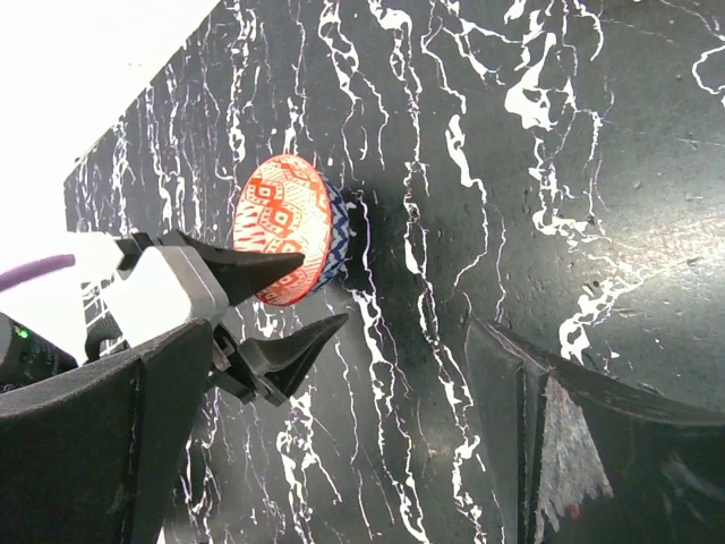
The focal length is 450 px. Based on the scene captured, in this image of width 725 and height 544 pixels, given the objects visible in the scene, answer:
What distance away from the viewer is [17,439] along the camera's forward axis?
2.53 inches

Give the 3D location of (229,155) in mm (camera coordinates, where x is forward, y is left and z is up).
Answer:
(491, 148, 133)

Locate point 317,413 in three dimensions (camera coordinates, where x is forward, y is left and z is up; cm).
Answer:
(39.5, 4.0, -12.1)

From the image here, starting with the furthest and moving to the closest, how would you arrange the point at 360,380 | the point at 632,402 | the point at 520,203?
the point at 360,380 > the point at 520,203 > the point at 632,402

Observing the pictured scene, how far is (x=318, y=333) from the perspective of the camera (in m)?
0.31

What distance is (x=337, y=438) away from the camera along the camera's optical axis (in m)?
0.38

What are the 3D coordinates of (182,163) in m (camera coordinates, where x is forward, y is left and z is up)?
(0.559, 0.227, 0.142)

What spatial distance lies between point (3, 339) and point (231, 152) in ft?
1.09

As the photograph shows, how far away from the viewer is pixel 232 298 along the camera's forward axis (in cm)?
33.3

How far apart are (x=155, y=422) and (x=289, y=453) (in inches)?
13.37

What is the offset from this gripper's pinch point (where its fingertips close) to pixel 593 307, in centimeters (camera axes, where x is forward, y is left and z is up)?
(10.2, -13.8, -0.1)

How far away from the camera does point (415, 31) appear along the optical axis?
33.3 centimetres

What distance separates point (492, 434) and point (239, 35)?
0.50 meters

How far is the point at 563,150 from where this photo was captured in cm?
26.3

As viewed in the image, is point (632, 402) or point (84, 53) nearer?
point (632, 402)

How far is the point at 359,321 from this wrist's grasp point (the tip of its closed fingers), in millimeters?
216

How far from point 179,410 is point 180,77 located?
563mm

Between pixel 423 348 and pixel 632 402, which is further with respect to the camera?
pixel 423 348

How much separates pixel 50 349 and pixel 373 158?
25.2 centimetres

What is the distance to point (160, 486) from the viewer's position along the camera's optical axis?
0.361 ft

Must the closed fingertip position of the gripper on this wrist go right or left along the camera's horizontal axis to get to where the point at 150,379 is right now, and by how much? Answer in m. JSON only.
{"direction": "left", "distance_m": 0.042}

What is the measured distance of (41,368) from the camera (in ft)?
0.71

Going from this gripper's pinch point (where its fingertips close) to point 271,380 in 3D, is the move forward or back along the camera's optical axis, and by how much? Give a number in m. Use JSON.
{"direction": "forward", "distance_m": 0.153}

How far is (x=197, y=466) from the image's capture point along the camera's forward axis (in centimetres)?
52.7

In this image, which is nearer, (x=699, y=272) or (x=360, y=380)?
(x=699, y=272)

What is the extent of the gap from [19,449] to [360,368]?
306mm

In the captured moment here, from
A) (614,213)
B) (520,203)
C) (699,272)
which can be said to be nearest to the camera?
(699,272)
